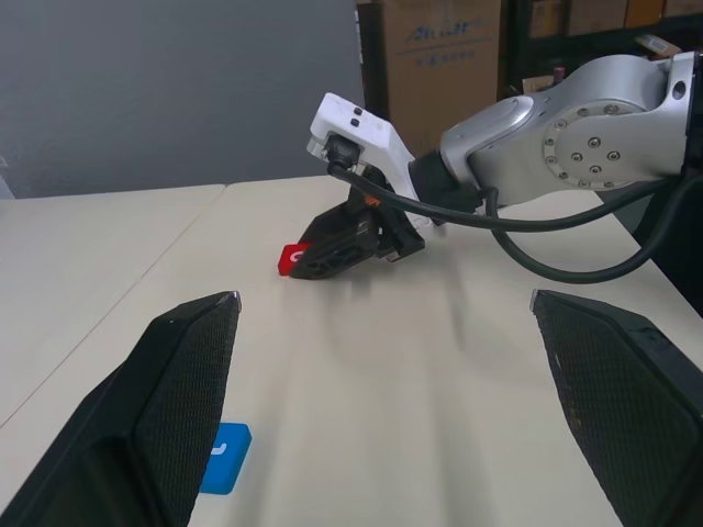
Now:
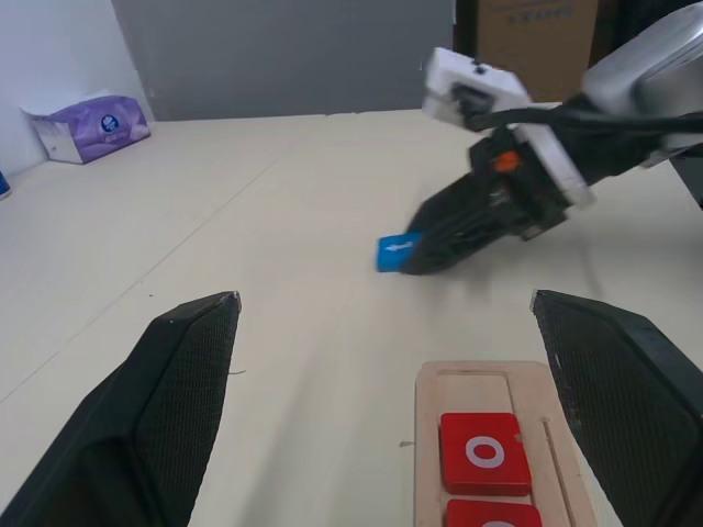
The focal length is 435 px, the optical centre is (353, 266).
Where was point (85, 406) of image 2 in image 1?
on the gripper
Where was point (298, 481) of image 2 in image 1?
out of view
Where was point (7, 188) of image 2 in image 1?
out of view
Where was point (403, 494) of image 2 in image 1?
out of view
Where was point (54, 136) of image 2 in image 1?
out of view
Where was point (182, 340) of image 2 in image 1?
on the gripper
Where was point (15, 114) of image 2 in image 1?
out of view
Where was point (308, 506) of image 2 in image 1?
out of view
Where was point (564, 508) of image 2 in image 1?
out of view
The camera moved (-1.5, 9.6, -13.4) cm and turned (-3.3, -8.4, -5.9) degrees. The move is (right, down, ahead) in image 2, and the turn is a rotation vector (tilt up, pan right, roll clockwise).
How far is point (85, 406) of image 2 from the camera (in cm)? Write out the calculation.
Same point in image 1: it moves with the camera, so can't triangulate
Depth by eye ≈ 6.1 cm
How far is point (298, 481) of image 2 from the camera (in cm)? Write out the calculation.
Same point in image 1: out of view, so can't triangulate
Depth by eye ≈ 20.0 cm
